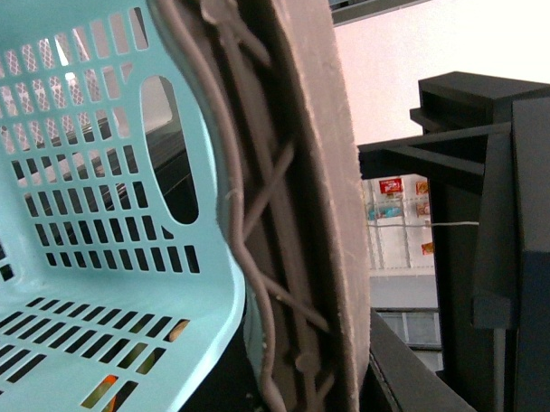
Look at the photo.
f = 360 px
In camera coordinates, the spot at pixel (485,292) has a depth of 275 millimetres.
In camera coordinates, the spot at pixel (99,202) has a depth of 293 millimetres.
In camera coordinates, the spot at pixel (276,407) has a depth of 65 millimetres.
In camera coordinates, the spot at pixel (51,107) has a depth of 270 millimetres.
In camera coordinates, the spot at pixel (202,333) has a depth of 248 millimetres.
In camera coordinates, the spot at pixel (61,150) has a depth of 283 millimetres.
